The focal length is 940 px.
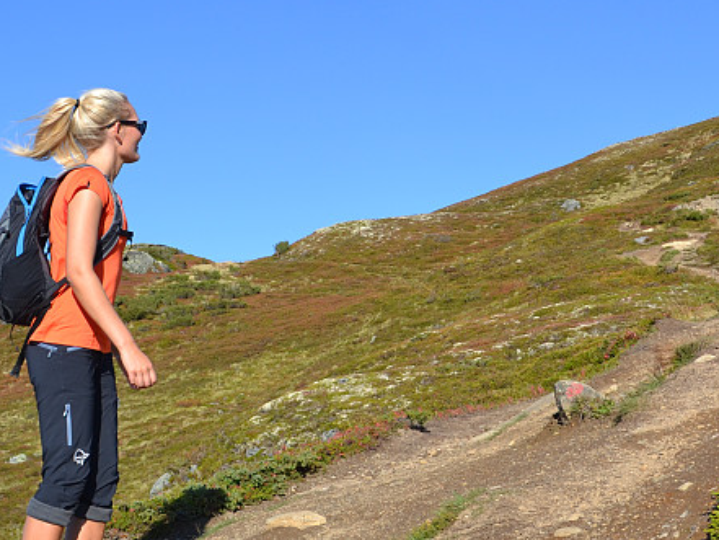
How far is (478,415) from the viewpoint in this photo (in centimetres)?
1798

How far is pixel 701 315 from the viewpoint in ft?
74.2

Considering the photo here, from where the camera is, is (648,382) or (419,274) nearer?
(648,382)

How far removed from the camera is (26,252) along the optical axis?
7099 millimetres

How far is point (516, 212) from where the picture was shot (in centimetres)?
6994

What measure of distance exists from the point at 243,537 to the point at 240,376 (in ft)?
87.2

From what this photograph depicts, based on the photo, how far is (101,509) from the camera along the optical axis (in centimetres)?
762

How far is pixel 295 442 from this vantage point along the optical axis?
2150 cm

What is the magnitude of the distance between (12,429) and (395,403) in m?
21.2

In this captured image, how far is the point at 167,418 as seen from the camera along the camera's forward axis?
32143mm

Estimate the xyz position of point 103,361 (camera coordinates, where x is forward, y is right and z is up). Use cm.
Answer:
(751, -191, -69)

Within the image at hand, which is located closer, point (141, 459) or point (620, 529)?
point (620, 529)

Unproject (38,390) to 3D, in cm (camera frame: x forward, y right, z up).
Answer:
(737, -233, -88)

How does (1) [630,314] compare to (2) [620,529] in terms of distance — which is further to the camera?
(1) [630,314]

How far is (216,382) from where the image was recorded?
3707 cm

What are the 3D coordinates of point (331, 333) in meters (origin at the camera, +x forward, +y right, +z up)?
(42.10, -1.12, -2.78)

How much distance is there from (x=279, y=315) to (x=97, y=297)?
4171cm

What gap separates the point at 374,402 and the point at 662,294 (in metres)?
10.4

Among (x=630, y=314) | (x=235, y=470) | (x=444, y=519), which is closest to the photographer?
(x=444, y=519)

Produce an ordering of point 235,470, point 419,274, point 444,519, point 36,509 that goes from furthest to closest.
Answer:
point 419,274, point 235,470, point 444,519, point 36,509

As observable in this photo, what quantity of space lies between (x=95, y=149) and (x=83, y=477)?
2.48m

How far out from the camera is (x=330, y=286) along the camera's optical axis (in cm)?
5642

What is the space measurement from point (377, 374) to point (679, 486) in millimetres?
18541
